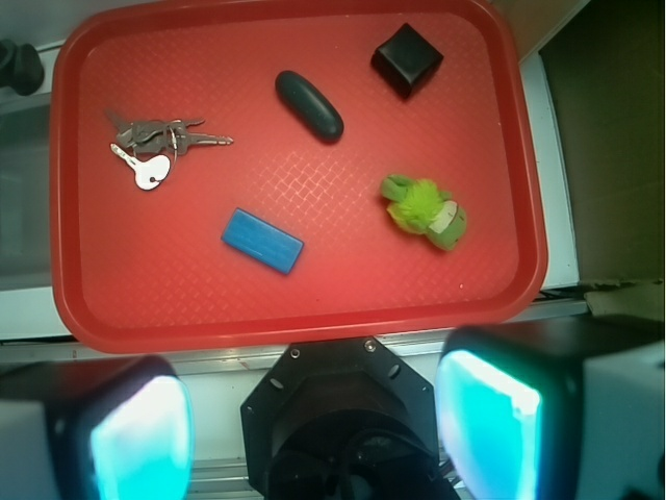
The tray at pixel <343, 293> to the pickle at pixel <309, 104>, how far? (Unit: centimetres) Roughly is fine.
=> 16 centimetres
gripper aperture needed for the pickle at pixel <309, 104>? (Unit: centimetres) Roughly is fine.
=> Somewhere near 3 centimetres.
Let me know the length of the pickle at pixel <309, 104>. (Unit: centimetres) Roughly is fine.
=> 8 centimetres.
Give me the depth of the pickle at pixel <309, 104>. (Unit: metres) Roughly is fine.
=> It's roughly 0.29 metres from the lens.
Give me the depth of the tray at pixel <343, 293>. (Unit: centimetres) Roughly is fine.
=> That's 29 centimetres.
